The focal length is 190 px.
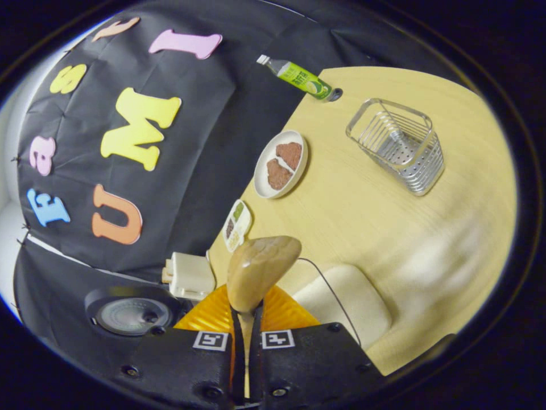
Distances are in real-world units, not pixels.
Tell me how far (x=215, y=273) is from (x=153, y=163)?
562mm

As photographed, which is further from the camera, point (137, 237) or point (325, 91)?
point (137, 237)

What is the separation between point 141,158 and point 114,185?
7.82 inches

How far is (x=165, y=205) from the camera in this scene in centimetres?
70.1

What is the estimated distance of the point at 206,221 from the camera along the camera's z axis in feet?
2.627

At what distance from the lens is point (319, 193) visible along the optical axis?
1.158ft

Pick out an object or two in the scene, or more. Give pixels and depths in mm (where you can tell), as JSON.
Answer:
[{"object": "green bottle", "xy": [299, 77], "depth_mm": 321}, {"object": "wire chopstick holder", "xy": [398, 145]}, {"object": "wooden spoon", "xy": [262, 267], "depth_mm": 83}, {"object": "table", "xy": [367, 228], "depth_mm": 249}, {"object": "white plug block", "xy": [188, 276], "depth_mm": 537}, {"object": "small divided dish", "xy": [236, 225], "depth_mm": 583}]

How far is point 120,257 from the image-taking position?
2.321 ft

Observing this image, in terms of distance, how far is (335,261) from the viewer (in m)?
0.274

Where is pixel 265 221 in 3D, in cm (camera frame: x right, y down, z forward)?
(-1.8, 4.8, 47.8)

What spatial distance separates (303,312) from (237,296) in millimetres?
43

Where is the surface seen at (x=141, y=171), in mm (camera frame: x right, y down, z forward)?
(-535, -163, 602)

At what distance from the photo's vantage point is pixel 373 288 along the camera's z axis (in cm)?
19.4

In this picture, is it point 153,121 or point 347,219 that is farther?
point 153,121

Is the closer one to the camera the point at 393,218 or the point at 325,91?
the point at 393,218

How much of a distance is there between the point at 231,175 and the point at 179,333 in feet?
2.387

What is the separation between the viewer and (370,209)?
0.833ft

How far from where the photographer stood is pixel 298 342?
0.058 meters
